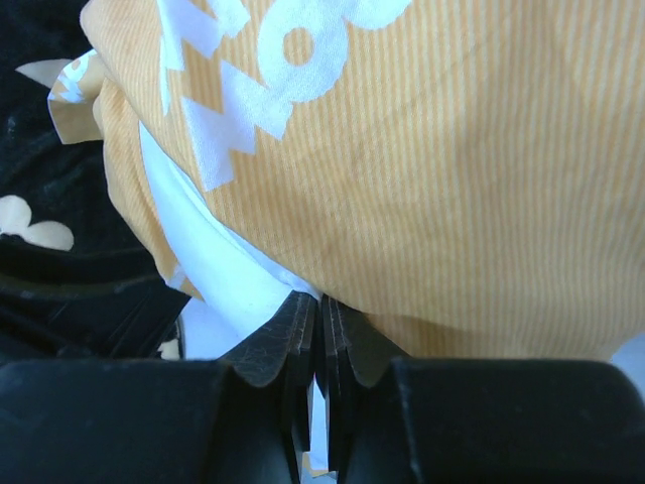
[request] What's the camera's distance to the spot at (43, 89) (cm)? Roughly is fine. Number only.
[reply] 41
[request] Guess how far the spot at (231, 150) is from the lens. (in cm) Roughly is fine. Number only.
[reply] 12
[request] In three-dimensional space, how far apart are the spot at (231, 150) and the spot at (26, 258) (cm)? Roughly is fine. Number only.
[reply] 21
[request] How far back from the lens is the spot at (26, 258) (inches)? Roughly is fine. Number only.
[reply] 10
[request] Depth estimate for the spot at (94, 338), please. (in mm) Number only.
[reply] 235
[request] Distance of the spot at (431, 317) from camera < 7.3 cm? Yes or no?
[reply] No
